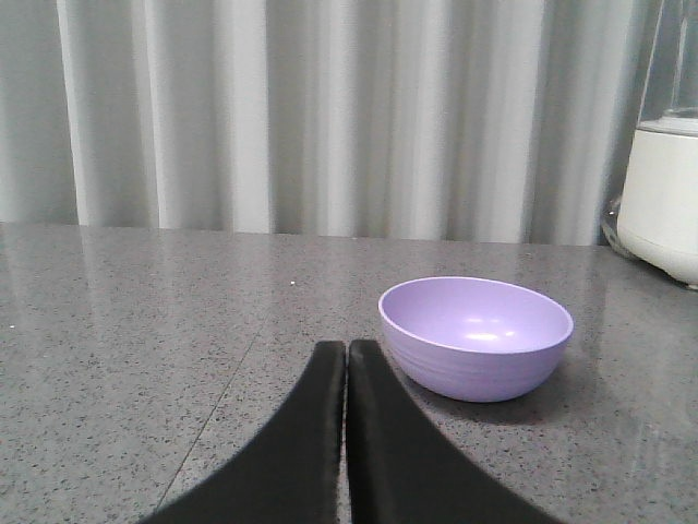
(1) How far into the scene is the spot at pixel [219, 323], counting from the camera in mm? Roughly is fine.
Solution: Close to 501 mm.
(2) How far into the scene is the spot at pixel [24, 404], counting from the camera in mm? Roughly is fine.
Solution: Close to 371 mm.
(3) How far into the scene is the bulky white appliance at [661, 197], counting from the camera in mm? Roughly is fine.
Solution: Close to 610 mm.
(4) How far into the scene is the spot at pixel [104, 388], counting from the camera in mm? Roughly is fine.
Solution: Close to 393 mm.
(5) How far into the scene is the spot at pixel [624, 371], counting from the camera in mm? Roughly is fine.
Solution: Close to 427 mm.
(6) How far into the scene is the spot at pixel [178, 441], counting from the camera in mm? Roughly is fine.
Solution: Close to 335 mm.
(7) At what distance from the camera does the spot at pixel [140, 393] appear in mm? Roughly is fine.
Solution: 387 mm.
